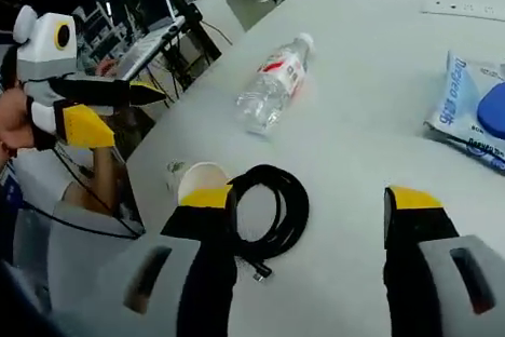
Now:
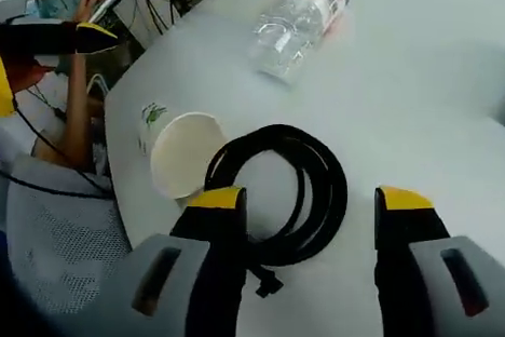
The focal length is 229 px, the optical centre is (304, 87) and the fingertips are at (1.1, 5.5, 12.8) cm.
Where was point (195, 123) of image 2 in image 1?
[207, 170]
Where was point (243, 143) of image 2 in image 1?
[241, 180]
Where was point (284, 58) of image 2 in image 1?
[262, 120]
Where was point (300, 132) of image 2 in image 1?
[277, 169]
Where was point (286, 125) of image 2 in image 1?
[268, 165]
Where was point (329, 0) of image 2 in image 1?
[289, 72]
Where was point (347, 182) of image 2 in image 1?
[308, 199]
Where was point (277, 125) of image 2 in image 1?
[262, 165]
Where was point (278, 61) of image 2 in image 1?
[258, 122]
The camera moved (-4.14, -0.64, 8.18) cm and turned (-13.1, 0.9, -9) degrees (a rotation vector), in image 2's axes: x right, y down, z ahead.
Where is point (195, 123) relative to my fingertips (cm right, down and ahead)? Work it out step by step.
Match in image 1: (207, 170)
Lens distortion: too large to triangulate
Depth by eye ~ 15.6 cm
Right of the camera ~ -8.1 cm
Down from the camera ~ 2.7 cm
From the fingertips = (right, down, depth) - fingertips = (-8.1, 2.7, 15.6) - (1.1, 5.5, 12.8) = (-9.2, -2.8, 2.8) cm
Between the fingers? no
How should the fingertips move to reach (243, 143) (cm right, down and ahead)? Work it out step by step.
Match in image 1: (241, 180)
Lens distortion: too large to triangulate
Depth by eye ~ 17.4 cm
Right of the camera ~ -4.9 cm
Down from the camera ~ 4.5 cm
From the fingertips = (right, down, depth) - fingertips = (-4.9, 4.5, 17.4) - (1.1, 5.5, 12.8) = (-6.0, -1.0, 4.6) cm
Between the fingers? no
